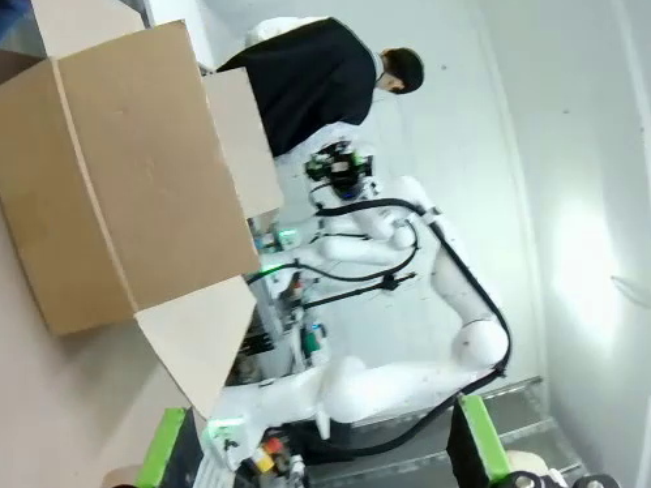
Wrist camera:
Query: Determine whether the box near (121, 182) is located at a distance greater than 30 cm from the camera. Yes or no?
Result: yes
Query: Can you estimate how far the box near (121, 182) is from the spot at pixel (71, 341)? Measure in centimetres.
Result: around 18.3 cm
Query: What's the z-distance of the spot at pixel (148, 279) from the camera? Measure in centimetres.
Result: around 39.8 cm
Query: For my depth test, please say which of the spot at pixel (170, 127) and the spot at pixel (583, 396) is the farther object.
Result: the spot at pixel (583, 396)
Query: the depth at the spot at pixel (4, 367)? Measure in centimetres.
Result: around 32.3 cm
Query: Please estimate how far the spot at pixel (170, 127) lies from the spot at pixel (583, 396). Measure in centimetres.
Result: around 356.5 cm
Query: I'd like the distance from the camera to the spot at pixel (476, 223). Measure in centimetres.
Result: around 347.7 cm
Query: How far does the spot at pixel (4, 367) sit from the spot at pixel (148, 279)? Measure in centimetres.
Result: around 15.2 cm
